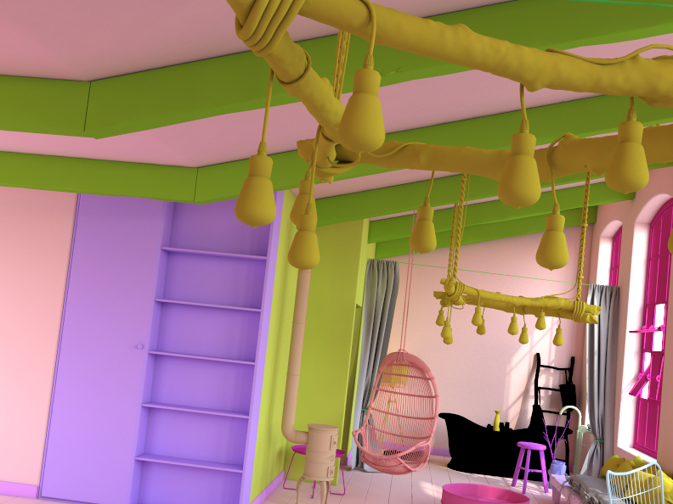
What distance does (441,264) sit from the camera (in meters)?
12.0

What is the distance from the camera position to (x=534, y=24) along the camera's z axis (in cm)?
381

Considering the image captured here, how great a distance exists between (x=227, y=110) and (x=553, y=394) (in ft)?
29.6

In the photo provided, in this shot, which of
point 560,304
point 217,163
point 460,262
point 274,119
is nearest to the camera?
point 274,119

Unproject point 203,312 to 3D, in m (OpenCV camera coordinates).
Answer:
(-1.22, 0.56, 6.93)

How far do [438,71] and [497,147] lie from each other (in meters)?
2.02

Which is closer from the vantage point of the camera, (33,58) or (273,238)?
(33,58)

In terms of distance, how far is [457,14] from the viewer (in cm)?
386

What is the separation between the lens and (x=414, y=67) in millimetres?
3848

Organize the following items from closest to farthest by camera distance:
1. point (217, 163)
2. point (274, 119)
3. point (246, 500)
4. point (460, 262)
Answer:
point (274, 119)
point (217, 163)
point (246, 500)
point (460, 262)

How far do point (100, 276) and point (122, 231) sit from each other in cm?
45

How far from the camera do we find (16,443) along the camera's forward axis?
22.1ft

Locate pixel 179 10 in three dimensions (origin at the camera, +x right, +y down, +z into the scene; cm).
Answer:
(-70, -108, 341)

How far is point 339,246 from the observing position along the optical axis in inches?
349

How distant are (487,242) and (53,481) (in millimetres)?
7543

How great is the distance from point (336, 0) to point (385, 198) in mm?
6291

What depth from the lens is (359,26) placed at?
5.40 feet

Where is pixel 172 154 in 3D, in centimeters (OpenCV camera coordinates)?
(-121, -72, 563)

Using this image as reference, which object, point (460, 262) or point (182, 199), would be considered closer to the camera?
point (182, 199)

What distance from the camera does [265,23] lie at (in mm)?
1605

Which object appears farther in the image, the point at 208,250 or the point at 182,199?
the point at 208,250

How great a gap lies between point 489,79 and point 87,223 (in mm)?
3871

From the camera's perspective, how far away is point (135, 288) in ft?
22.2
